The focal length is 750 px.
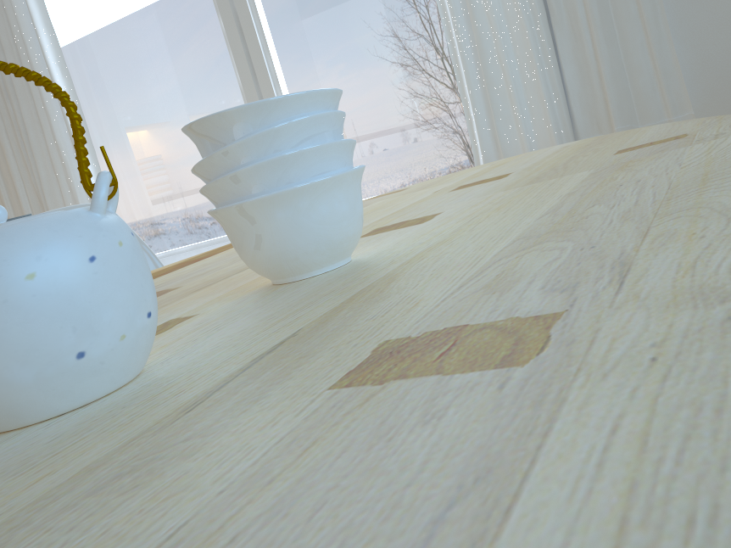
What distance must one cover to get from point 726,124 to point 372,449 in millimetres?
868

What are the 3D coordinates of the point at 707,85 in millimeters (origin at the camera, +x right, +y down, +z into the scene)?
(1147, -632, 2483)

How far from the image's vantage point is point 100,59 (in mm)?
3704

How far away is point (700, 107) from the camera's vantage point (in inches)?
98.8

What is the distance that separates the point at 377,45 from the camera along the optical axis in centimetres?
305

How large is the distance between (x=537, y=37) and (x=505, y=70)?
15 cm

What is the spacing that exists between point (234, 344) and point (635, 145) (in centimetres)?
74

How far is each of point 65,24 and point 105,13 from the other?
276 mm

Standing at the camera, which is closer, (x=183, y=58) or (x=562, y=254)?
(x=562, y=254)

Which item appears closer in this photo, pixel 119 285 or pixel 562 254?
pixel 119 285

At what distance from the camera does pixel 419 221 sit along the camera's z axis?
0.86 metres

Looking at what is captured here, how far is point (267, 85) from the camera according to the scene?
10.8 ft

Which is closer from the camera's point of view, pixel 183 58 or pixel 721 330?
pixel 721 330

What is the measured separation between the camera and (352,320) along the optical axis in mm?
442

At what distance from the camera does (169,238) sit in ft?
12.5

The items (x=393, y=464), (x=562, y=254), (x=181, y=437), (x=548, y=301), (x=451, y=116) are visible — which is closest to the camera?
(x=393, y=464)

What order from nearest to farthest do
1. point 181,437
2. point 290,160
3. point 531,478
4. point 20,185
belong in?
point 531,478
point 181,437
point 290,160
point 20,185

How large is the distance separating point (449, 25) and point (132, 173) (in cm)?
187

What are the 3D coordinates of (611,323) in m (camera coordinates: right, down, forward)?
(0.10, 0.02, 0.29)

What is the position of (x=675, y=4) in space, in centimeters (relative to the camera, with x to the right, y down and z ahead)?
(103, -90, 246)

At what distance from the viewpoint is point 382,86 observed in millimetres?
3091

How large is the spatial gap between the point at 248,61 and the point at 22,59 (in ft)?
4.05

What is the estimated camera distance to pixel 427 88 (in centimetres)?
301
